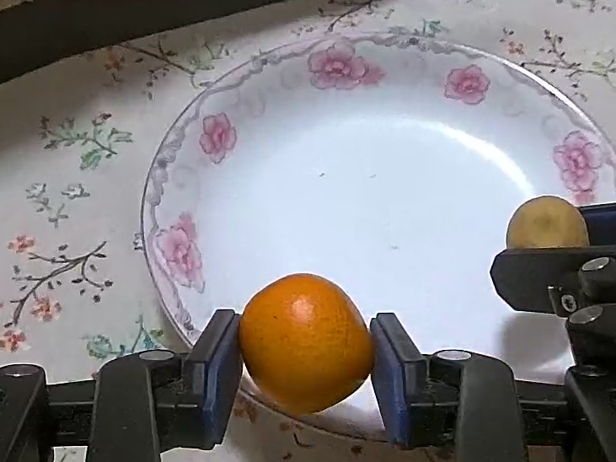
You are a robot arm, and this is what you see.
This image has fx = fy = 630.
Prompt: Which way would you flick the yellow-brown fruit at x=546, y=223, right or left from the camera's view, to shrink its gap to the orange fruit at x=306, y=341?
Response: left

Prompt: If the orange fruit at x=306, y=341 is towed to the right on screen, is it being pulled toward the yellow-brown fruit at x=546, y=223?
Response: yes

